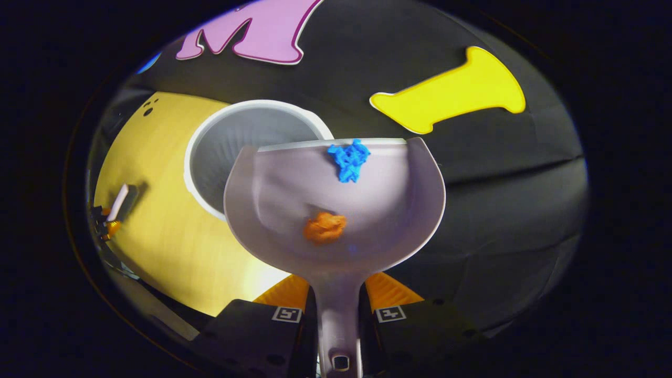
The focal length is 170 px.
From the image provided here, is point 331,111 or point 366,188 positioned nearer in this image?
point 366,188

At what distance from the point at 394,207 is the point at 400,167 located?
0.165ft

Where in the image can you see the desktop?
(152, 226)

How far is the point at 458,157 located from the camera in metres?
0.353

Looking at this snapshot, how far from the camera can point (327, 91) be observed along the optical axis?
0.922ft

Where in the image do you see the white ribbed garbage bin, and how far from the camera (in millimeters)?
(241, 131), 266 millimeters

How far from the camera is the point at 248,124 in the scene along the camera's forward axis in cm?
26.4

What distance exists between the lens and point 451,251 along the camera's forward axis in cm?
47.6

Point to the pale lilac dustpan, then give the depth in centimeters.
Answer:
(273, 205), 17.2 centimeters

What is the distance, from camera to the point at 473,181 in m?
0.411

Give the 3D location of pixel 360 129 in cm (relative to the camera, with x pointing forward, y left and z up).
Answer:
(39.1, -6.0, 18.1)

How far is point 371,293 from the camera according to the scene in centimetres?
8.9

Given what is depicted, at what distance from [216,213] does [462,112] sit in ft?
1.451

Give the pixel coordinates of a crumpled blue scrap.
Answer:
(348, 159)

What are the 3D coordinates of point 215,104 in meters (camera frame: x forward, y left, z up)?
(0.412, 0.450, 0.372)

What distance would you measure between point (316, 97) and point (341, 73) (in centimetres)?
9.9

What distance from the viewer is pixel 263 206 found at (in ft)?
0.558

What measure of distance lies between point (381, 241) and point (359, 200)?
5.2 cm

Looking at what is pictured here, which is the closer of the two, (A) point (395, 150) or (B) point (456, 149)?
(A) point (395, 150)

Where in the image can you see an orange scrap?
[324, 227]

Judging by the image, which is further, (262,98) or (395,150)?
(262,98)

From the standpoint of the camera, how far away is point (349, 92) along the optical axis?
0.271 meters
